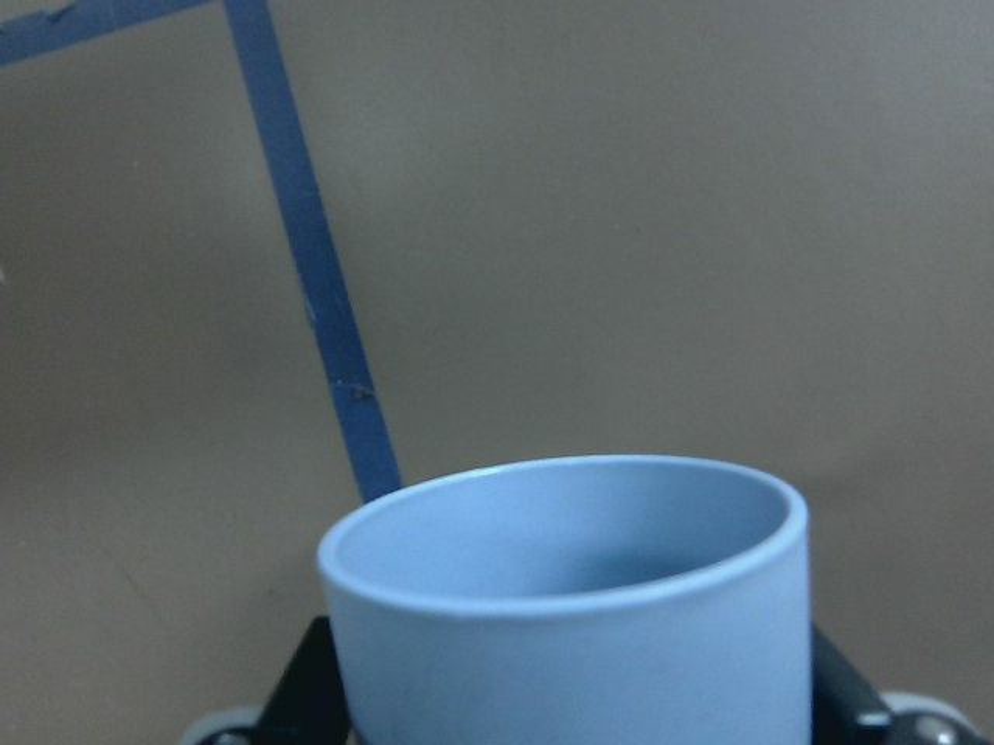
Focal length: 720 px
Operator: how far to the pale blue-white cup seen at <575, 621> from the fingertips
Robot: 6.9 centimeters
